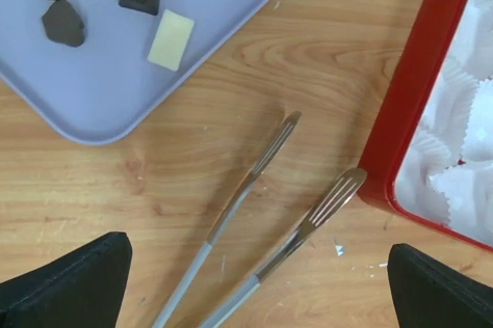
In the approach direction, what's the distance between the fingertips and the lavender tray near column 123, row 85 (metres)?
about 0.175 m
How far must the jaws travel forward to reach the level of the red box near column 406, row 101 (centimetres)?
about 17.4 cm
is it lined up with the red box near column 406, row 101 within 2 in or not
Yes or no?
no
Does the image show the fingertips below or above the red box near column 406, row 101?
below
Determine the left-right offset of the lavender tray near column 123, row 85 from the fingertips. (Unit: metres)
left: 0.098 m
